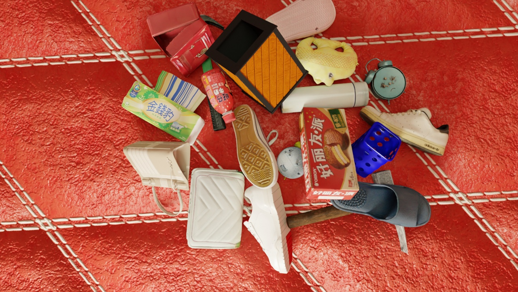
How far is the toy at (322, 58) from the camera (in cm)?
98.4
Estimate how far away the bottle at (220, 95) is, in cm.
95.9
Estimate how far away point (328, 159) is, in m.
0.892
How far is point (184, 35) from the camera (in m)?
0.858
